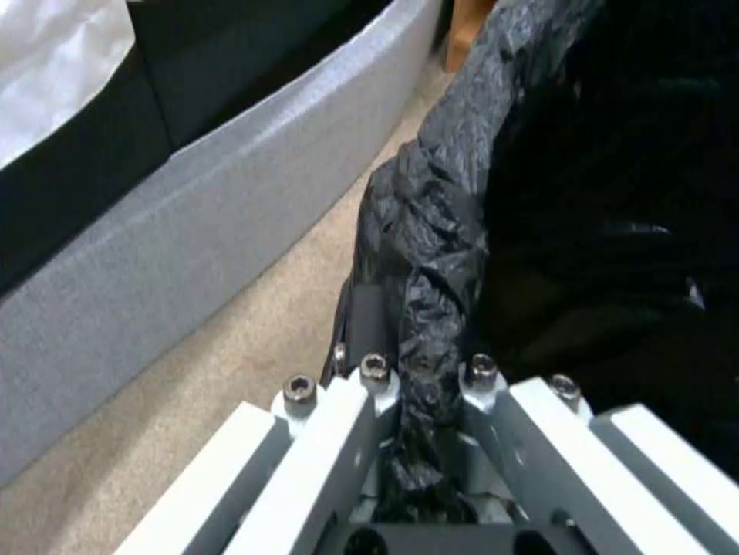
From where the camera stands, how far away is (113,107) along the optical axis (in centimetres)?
35.0

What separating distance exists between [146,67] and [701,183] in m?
0.43

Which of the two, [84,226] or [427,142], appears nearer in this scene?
[427,142]

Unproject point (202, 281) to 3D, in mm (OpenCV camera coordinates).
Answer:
(-222, 4, 500)

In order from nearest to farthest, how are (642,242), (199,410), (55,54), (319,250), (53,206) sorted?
(642,242), (55,54), (53,206), (199,410), (319,250)

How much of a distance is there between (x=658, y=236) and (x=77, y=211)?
1.502 ft

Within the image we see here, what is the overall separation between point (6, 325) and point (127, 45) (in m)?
0.23

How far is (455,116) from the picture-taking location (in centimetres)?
12.5

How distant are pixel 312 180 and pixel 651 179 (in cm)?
47.1

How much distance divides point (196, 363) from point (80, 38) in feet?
1.09

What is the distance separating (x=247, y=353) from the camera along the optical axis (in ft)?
1.70

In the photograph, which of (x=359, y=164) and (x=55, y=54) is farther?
(x=359, y=164)

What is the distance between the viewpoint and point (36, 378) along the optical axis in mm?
386

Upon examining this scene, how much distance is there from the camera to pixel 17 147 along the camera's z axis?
255 mm

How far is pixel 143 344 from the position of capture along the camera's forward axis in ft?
1.55

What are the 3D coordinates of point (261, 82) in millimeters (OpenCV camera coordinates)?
(-141, -191, 490)

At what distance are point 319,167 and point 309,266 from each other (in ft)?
0.39

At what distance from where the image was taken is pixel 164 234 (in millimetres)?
427

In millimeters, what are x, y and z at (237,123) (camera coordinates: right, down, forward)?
(-167, -146, 474)

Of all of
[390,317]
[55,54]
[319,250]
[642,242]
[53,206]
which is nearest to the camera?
[390,317]

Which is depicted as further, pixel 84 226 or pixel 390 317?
pixel 84 226

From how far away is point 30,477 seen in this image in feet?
1.40

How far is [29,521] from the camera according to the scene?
40.5cm
